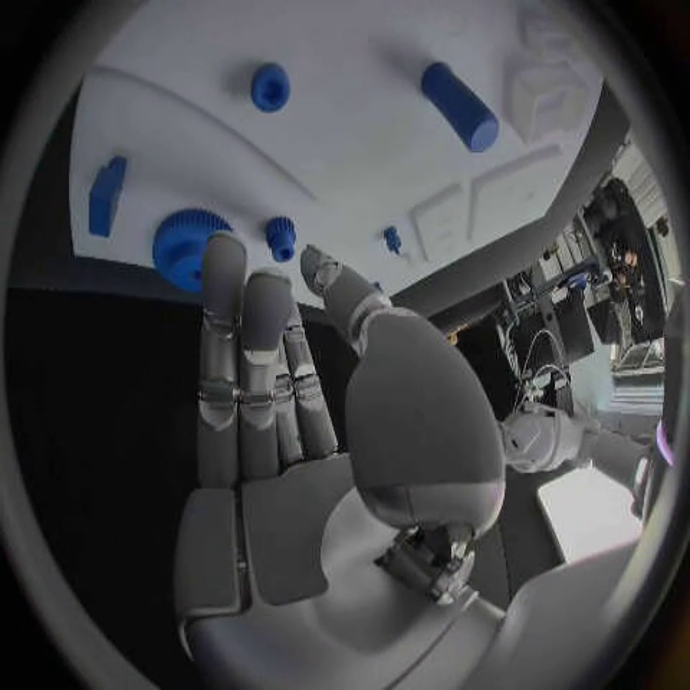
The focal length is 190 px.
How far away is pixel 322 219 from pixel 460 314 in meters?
1.449

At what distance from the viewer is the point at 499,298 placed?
103.8 cm

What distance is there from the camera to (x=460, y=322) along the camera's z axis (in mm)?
1292

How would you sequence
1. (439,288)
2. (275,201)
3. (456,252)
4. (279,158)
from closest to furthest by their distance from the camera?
(279,158) → (275,201) → (456,252) → (439,288)

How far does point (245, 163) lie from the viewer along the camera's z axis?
0.079m

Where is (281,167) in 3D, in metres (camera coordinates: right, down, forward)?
(-0.033, -0.080, 0.089)

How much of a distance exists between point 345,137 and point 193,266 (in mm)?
111

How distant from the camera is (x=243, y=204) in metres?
0.103

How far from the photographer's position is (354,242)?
17.4 cm

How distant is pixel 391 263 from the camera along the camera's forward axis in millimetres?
230

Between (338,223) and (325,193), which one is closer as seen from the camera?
(325,193)

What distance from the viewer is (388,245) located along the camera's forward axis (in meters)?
0.171

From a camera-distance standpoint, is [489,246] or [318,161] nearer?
[318,161]

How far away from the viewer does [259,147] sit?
0.243 feet

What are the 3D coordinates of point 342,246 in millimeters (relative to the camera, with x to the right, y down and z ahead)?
(3, -75, 175)

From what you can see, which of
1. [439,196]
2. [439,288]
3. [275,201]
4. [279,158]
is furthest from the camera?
[439,288]

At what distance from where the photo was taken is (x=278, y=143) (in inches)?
2.96

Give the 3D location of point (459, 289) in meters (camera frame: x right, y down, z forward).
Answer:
(0.318, -0.117, 0.449)

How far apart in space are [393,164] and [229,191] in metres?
0.105

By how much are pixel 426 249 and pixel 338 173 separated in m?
0.143

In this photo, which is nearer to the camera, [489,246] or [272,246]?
[272,246]

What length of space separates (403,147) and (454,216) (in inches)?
3.99

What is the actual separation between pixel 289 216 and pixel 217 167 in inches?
2.30
